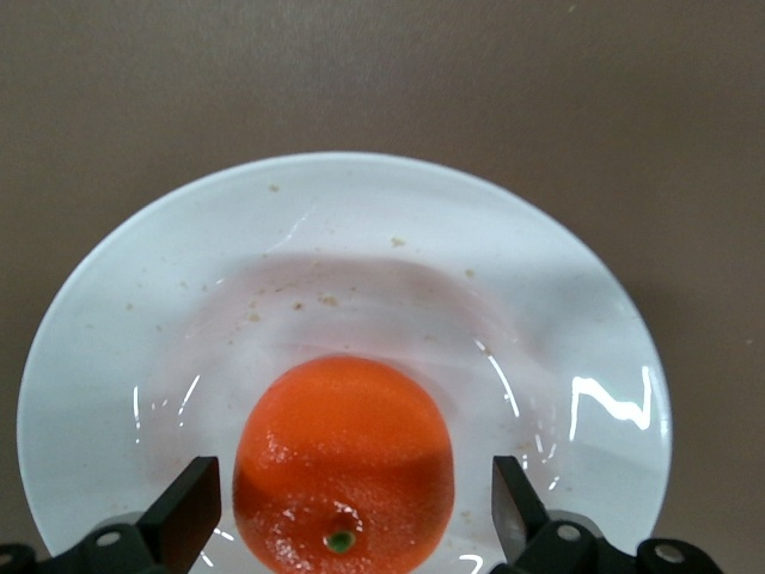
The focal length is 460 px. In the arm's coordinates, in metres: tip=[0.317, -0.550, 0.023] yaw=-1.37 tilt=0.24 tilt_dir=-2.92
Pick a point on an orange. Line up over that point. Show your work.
Orange: at (343, 472)
Going straight down, the gripper lands at: (357, 467)
Error right in the image: about -0.002 m
Error up in the image: about 0.021 m
Image right, in the arm's axes = (cos(yaw), sin(yaw)) = (cos(-1.37), sin(-1.37)) = (0.199, -0.980)
Image up, in the arm's axes = (-sin(yaw), cos(yaw)) = (0.980, 0.199)
Move = error right * image right + error up * image up = -0.002 * (0.199, -0.980) + 0.021 * (0.980, 0.199) = (0.020, 0.006) m
Target = tip + move = (0.317, -0.550) + (0.020, 0.006) = (0.337, -0.544) m
Distance to move = sqrt(0.020^2 + 0.006^2) = 0.021 m
Lined up before the move (within 0.02 m)? 0.021 >= 0.02, so no
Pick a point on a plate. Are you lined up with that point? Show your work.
Plate: at (277, 263)
Going straight down, the gripper lands at: (357, 467)
Error right in the image: about -0.026 m
Error up in the image: about 0.070 m
Image right, in the arm's axes = (cos(yaw), sin(yaw)) = (cos(-1.37), sin(-1.37)) = (0.199, -0.980)
Image up, in the arm's axes = (-sin(yaw), cos(yaw)) = (0.980, 0.199)
Move = error right * image right + error up * image up = -0.026 * (0.199, -0.980) + 0.070 * (0.980, 0.199) = (0.063, 0.039) m
Target = tip + move = (0.317, -0.550) + (0.063, 0.039) = (0.380, -0.511) m
Distance to move = sqrt(0.063^2 + 0.039^2) = 0.074 m
Lined up (within 0.02 m)? 0.074 >= 0.02, so no
